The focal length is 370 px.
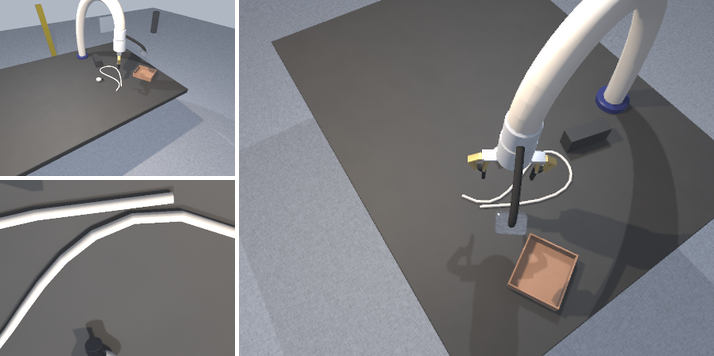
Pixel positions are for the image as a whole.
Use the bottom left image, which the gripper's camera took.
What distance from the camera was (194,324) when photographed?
294 mm

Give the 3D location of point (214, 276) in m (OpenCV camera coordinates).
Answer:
(0.068, 0.006, 0.263)

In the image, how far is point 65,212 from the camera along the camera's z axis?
0.212 metres

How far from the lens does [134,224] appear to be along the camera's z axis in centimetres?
22.9

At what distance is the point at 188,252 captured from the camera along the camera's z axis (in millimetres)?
247

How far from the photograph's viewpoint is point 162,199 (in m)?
0.212

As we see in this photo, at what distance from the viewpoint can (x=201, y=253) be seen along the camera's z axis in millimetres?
249

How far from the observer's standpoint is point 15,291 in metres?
0.258

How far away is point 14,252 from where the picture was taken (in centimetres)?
23.6

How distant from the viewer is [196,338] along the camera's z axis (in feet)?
1.000
